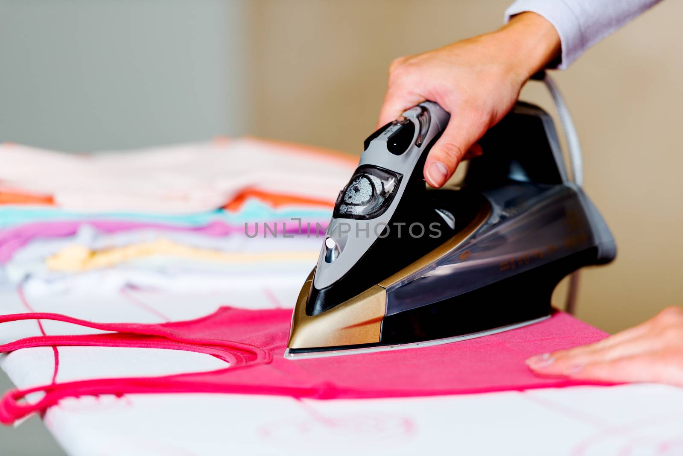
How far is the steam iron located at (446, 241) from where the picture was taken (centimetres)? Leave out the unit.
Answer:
81.3
